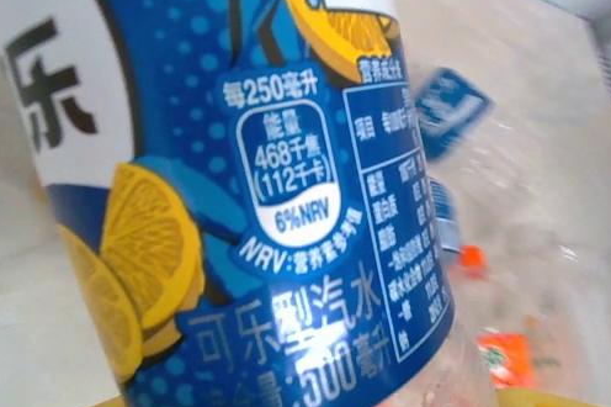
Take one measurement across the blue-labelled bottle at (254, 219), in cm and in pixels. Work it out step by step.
Physical span ≈ 4.7 cm
Edge pixels: (75, 263), (427, 178)
Span in pixels = √((427 - 75)² + (263 - 178)²) = 362 px
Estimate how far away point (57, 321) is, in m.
0.228
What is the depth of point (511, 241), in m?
0.436
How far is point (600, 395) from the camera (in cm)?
35.1
